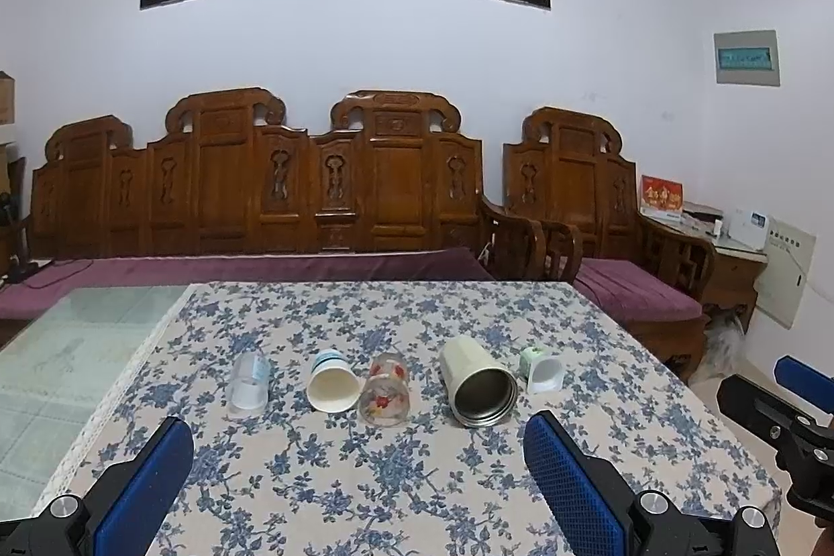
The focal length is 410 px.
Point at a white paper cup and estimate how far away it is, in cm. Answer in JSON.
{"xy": [332, 389], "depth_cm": 54.9}
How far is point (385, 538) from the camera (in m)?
0.365
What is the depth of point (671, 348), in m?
1.177
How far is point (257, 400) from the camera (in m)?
0.550
